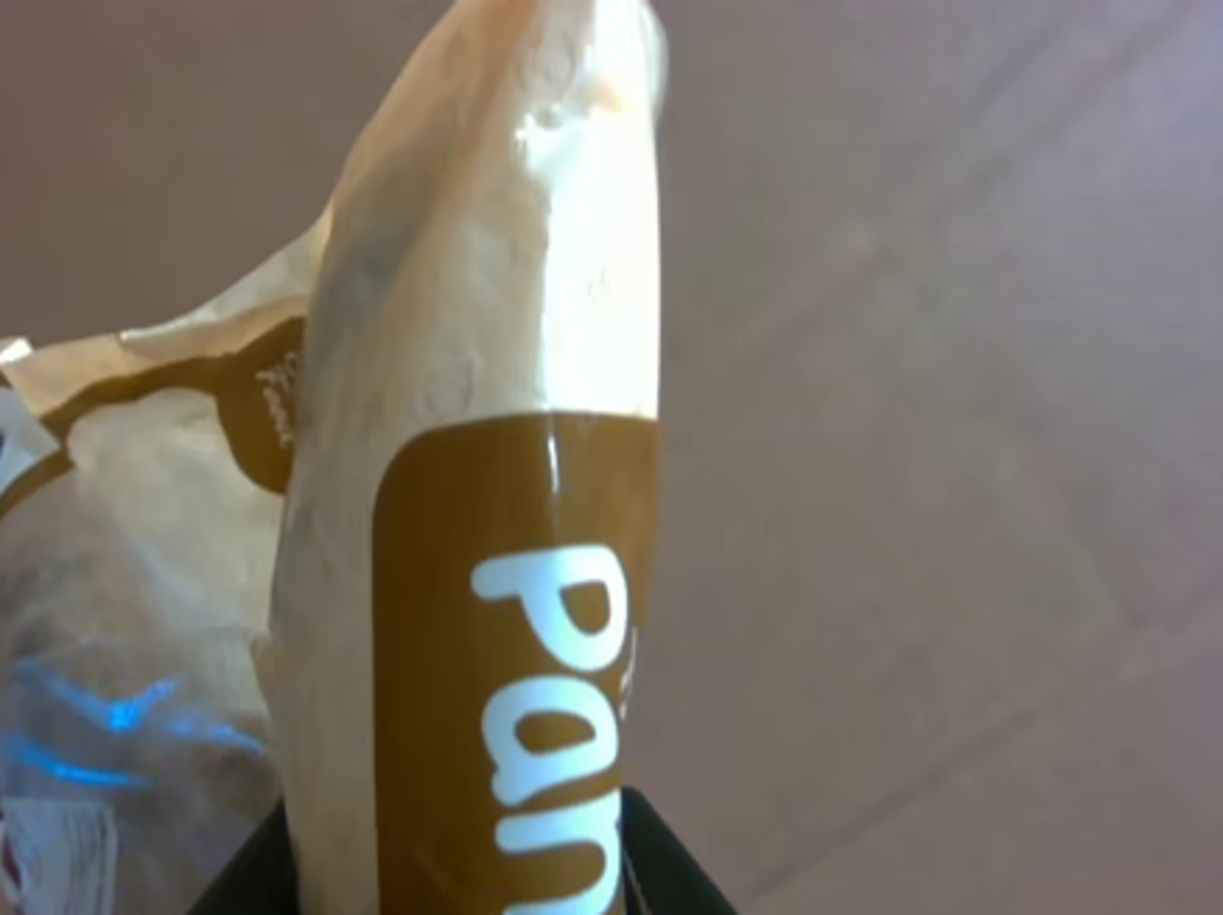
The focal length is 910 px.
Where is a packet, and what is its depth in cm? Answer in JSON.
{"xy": [471, 488], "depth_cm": 6.6}
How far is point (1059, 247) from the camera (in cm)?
25.6
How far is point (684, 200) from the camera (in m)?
0.280
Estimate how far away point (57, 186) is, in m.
0.362
